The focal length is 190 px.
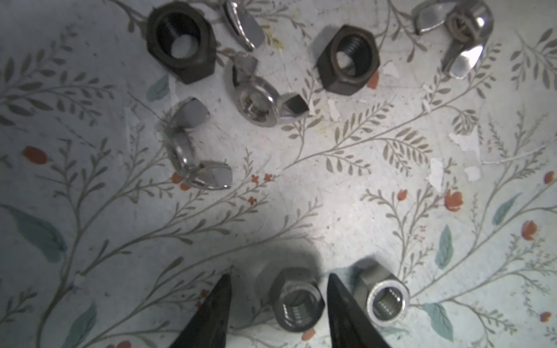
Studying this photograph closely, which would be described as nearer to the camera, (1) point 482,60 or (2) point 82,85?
(2) point 82,85

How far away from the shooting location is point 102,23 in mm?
81

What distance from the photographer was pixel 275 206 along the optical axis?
97mm

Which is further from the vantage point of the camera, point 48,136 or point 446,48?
point 446,48

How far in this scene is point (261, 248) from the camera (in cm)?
9.7

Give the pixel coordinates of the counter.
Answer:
[331, 195]

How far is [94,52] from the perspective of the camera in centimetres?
8.2

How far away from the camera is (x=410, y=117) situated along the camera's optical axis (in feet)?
0.337

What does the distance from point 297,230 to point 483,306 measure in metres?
0.124

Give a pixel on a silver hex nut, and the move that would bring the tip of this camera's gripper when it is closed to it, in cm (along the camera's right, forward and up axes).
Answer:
(297,301), offset (0.9, -0.1, -0.7)

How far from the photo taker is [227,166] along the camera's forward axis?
8.8 centimetres

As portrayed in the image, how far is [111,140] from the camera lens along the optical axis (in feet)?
0.278

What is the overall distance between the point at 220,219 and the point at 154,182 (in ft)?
0.110

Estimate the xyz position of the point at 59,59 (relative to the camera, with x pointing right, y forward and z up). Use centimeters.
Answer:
(-9.0, 8.0, 4.4)

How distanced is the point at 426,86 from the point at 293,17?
7.6cm

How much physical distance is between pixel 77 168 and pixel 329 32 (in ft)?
0.419

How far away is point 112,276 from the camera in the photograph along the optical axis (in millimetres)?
89

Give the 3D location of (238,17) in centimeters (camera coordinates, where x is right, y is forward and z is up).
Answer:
(-1.6, 8.0, 6.0)
